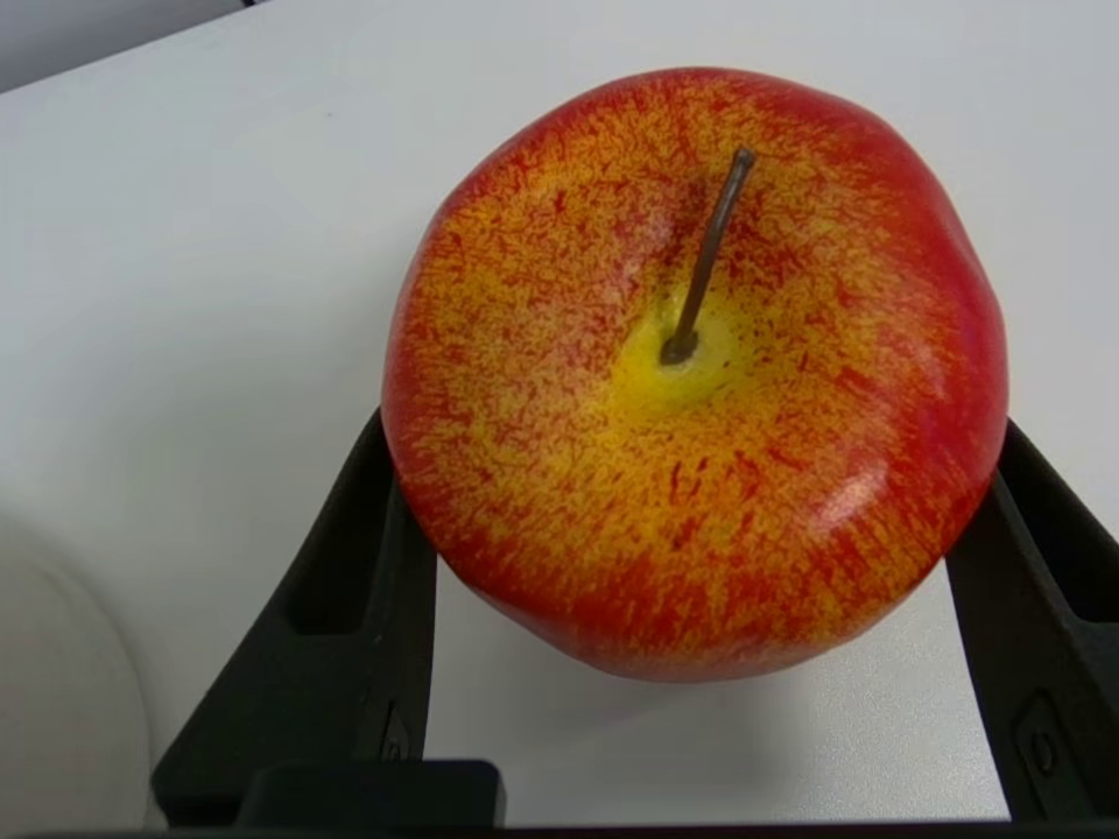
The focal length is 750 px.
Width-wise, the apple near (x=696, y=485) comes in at 67 mm.
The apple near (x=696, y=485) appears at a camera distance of 73 mm.
